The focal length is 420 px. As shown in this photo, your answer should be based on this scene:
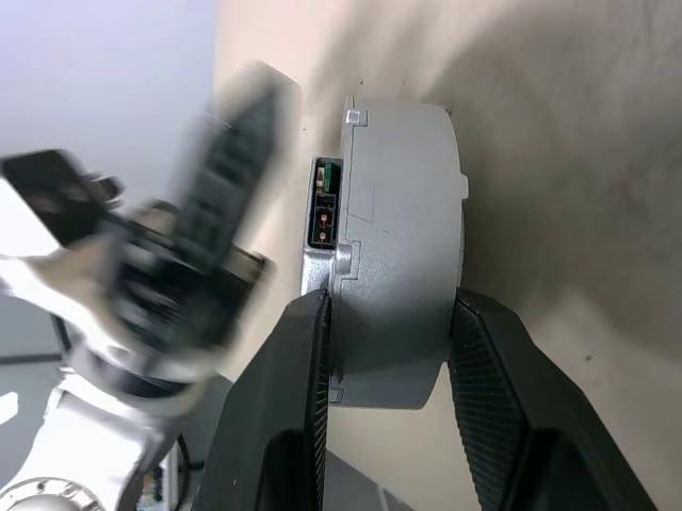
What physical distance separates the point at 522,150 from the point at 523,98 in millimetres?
14

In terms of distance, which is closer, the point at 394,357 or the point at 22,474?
the point at 394,357

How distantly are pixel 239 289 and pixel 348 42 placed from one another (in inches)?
5.66

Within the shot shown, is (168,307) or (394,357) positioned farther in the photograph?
(168,307)

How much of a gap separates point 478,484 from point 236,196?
104 mm

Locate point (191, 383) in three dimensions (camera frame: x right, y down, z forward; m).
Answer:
(-0.067, 0.059, 0.193)

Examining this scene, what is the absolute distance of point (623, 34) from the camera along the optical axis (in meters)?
0.09

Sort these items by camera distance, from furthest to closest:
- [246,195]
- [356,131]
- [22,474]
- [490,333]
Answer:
1. [22,474]
2. [246,195]
3. [356,131]
4. [490,333]

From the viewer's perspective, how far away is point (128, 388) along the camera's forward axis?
0.598ft

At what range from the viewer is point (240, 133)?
12.8 cm

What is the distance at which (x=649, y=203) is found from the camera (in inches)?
3.34

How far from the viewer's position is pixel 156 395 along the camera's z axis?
0.19 m

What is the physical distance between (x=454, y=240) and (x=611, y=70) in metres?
0.05

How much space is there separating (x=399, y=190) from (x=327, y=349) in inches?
1.43

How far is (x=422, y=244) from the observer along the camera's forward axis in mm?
86

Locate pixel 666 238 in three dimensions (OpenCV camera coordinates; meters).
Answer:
(0.065, -0.003, 0.083)

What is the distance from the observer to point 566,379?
65 millimetres

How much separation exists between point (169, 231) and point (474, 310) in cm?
10.9

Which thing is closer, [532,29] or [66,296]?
[532,29]

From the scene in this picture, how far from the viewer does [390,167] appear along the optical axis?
9.2cm

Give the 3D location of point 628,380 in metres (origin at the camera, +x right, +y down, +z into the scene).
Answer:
(0.063, 0.027, 0.091)

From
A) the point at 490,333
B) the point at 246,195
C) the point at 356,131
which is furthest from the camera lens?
the point at 246,195

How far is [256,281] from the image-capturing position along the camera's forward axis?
0.550 feet
